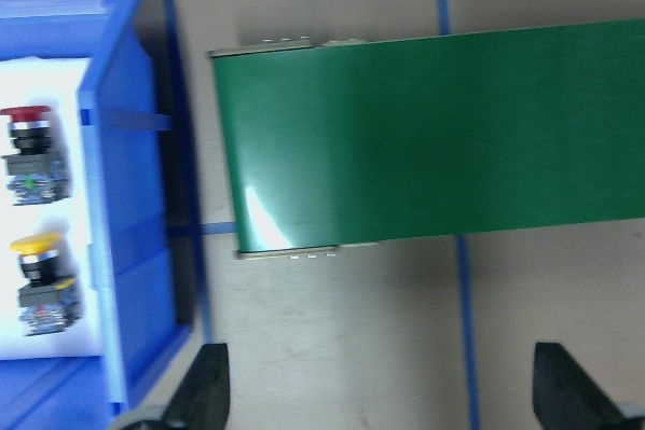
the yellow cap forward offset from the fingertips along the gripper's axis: 23.5cm
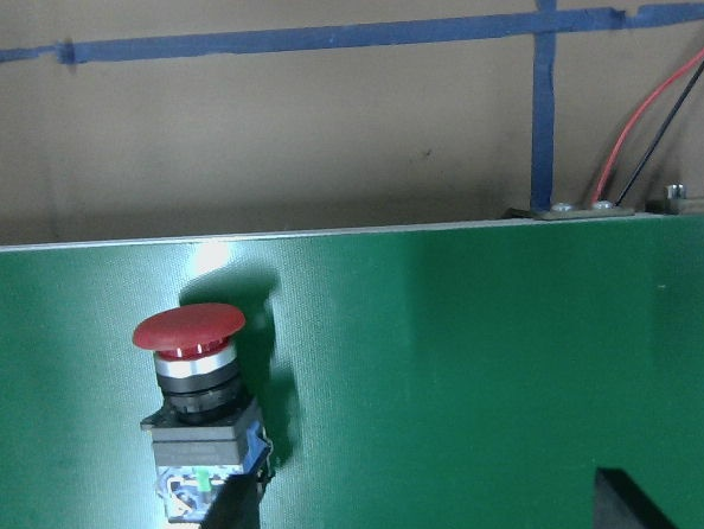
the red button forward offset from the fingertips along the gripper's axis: 4.0cm
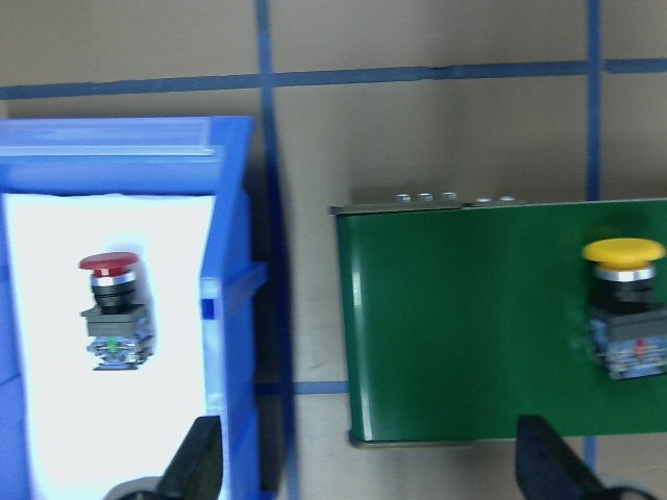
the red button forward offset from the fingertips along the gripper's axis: 16.0cm
